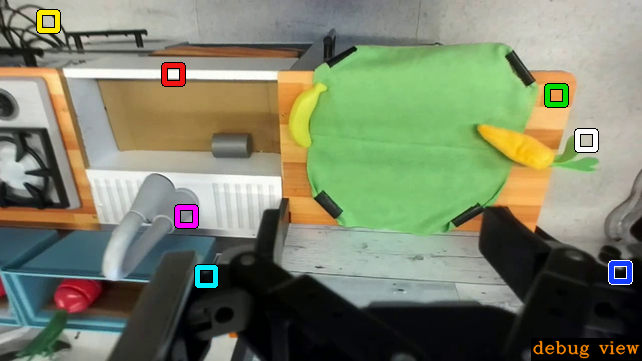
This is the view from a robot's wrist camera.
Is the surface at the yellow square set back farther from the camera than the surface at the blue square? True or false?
True.
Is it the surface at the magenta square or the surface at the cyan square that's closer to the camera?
The surface at the cyan square.
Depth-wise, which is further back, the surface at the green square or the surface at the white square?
The surface at the white square.
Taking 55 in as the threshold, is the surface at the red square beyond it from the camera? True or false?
False.
